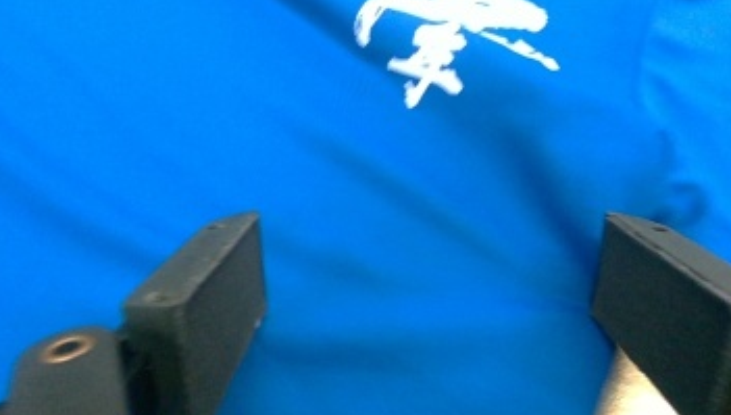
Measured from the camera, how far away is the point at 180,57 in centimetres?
15.9

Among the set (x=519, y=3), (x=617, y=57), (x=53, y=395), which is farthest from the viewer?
(x=519, y=3)

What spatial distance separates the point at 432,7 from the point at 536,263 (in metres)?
0.106

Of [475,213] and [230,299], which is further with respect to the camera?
[475,213]

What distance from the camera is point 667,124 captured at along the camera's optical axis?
0.118 meters

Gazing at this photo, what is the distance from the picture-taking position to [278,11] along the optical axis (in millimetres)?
166

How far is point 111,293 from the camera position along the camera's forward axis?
0.098m

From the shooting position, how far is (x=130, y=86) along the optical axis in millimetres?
154

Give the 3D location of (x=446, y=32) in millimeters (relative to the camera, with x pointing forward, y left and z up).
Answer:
(150, -27, 58)

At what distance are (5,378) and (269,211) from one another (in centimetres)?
5.9

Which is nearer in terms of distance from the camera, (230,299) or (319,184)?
(230,299)

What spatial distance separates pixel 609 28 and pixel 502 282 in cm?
10.6

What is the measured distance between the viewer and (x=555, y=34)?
15.0cm

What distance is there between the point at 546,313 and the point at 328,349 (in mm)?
45

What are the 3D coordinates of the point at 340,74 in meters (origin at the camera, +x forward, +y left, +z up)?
(0.146, 0.008, 0.043)

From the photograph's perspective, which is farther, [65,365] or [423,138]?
[423,138]

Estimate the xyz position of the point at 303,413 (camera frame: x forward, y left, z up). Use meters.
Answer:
(0.086, 0.012, -0.039)

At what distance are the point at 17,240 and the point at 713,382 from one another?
15.7 centimetres

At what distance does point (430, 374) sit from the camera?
0.088m

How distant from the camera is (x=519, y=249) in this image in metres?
0.099

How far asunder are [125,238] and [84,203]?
18 mm

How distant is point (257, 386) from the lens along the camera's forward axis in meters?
0.088

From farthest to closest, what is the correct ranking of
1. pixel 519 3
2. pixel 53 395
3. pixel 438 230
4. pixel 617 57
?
pixel 519 3
pixel 617 57
pixel 438 230
pixel 53 395
